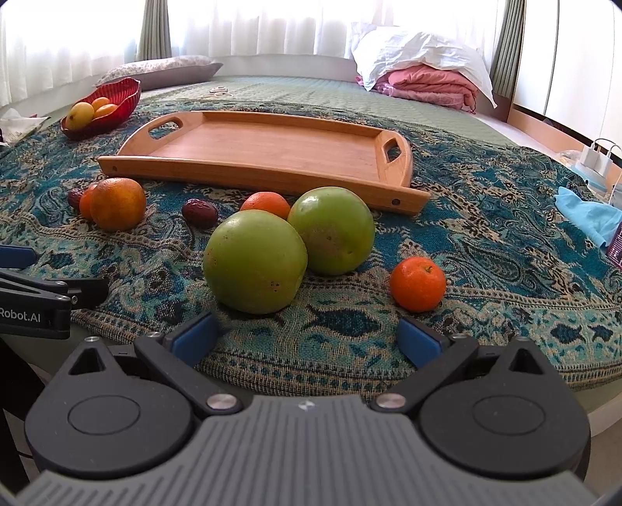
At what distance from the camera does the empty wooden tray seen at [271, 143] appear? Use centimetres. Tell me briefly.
Approximately 38.0 centimeters.

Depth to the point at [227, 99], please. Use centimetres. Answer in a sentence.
It's roughly 69.5 centimeters from the lens.

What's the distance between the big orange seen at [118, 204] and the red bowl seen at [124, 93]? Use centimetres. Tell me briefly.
Around 61.6 centimeters.

